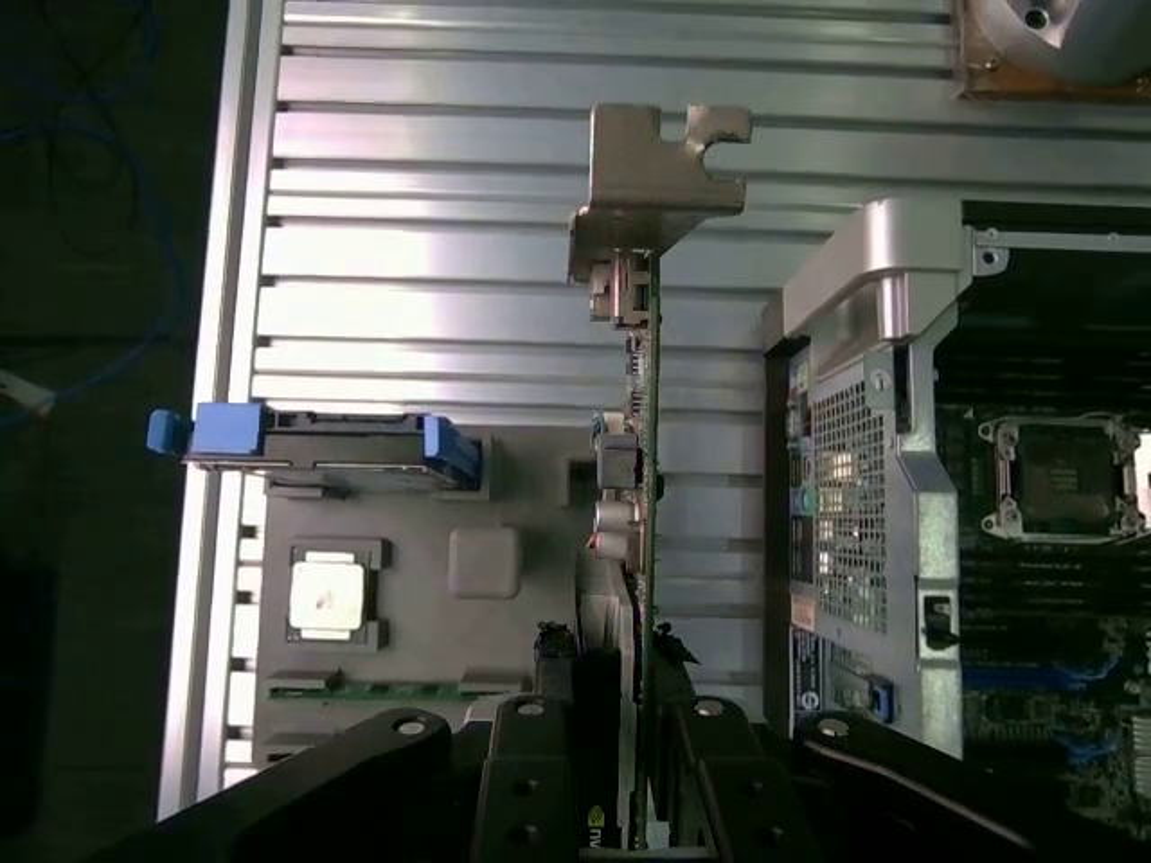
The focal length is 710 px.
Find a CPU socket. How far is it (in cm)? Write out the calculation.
Position in the image: (1065, 471)
Edge pixels: (996, 481), (1134, 479)
Span in pixels = √((1134 − 996)² + (481 − 479)²) = 138 px
True span ≈ 8.2 cm
Depth = focal length × true span ÷ span in pixels = 710 × 8.2 ÷ 138 = 42.2 cm
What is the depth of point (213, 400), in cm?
44.2
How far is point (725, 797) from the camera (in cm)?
8.2
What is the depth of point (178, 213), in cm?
132.1
